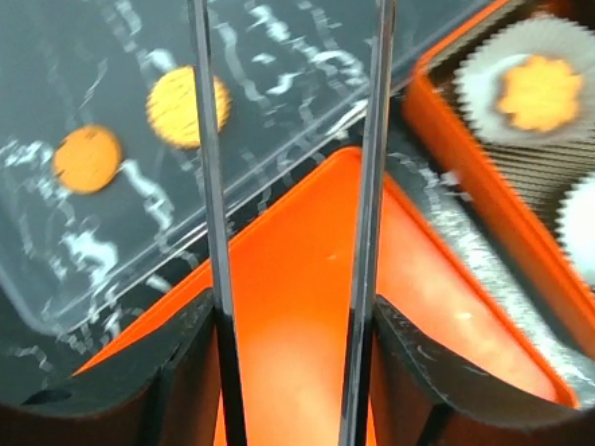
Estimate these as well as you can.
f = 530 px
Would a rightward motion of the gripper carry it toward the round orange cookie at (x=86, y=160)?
no
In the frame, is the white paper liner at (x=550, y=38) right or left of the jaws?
right
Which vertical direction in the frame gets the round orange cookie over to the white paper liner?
up
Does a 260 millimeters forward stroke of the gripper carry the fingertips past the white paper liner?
yes
